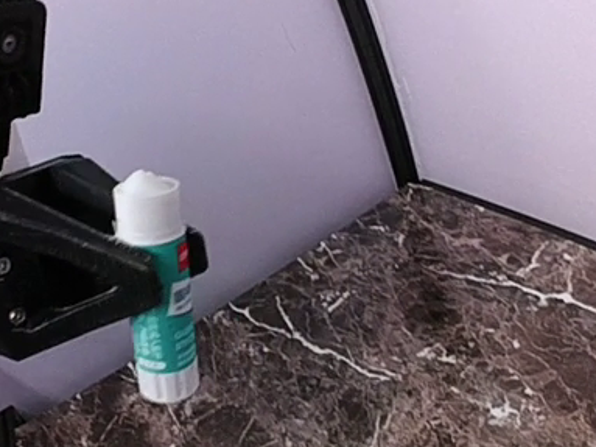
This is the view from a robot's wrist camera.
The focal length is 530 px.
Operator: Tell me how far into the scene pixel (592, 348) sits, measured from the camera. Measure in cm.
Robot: 46.5 cm
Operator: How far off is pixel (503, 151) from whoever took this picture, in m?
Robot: 0.682 m
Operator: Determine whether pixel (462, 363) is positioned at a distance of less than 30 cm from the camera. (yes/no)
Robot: No
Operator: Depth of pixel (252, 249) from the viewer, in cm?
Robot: 78.0 cm
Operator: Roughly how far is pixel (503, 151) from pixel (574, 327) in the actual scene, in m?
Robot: 0.274 m
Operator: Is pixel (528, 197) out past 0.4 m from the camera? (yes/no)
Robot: Yes
